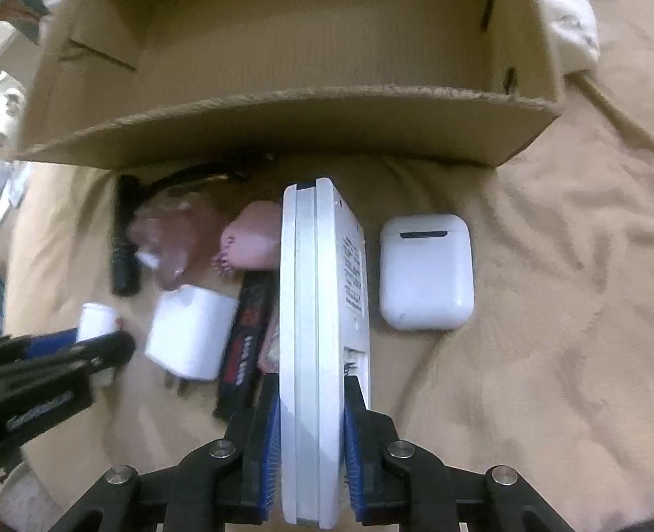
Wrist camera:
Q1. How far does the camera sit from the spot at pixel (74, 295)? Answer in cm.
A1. 19.7 centimeters

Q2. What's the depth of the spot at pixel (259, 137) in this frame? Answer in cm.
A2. 14.0 centimeters

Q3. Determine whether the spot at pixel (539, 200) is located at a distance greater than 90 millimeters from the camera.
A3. yep

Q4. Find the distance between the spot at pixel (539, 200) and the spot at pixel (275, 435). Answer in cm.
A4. 16.2 centimeters

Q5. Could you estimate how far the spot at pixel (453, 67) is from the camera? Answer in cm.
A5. 16.2 centimeters

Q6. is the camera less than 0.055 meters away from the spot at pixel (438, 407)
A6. nope

